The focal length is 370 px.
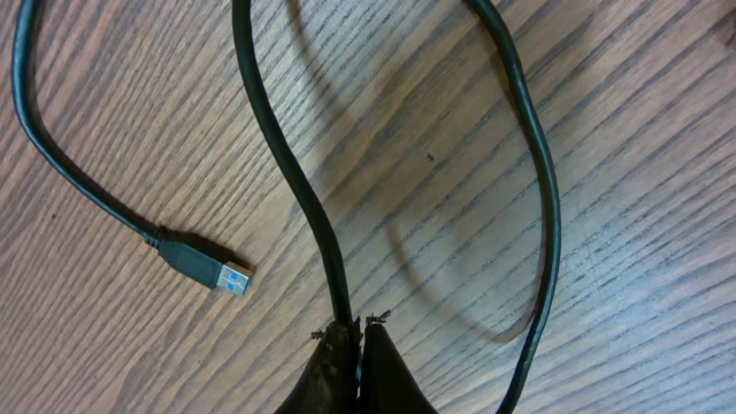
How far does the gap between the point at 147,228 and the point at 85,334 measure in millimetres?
84

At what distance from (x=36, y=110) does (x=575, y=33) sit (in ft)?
0.67

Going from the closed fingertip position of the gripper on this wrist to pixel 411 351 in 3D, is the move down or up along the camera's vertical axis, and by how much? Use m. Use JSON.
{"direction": "down", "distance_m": 0.031}

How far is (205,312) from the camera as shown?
178 mm

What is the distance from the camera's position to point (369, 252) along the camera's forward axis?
0.15 m

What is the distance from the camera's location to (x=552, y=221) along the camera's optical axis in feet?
0.44

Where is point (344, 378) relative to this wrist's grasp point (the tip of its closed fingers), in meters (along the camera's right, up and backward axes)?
(-0.003, 0.004, 0.030)

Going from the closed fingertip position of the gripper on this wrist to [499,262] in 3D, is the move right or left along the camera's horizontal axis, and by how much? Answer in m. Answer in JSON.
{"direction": "right", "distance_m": 0.053}

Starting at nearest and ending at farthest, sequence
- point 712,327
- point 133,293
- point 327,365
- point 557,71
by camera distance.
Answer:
point 327,365 < point 557,71 < point 712,327 < point 133,293

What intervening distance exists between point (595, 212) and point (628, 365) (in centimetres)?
7.4

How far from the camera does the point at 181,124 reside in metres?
0.14

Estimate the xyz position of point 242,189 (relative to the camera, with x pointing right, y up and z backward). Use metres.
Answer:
(-0.049, 0.006, -0.150)

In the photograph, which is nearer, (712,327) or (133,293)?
(712,327)

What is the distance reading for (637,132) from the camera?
0.12 m

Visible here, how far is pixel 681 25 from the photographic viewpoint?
109mm

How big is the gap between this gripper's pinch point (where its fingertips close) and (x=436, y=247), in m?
0.06

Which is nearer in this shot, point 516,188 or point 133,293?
point 516,188

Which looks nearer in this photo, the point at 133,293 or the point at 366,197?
the point at 366,197

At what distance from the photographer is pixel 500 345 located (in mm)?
160

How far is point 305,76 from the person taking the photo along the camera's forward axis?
130 mm

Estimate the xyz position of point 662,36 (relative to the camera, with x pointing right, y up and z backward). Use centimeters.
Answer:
(9.0, 5.1, -11.1)

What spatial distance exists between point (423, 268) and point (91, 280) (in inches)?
6.33

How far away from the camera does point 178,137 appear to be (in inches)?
5.75

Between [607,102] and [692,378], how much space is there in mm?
124

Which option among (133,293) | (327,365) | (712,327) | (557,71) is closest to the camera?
(327,365)

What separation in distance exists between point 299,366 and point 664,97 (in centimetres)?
18.2

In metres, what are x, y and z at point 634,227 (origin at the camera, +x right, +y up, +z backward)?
(0.097, -0.008, -0.133)
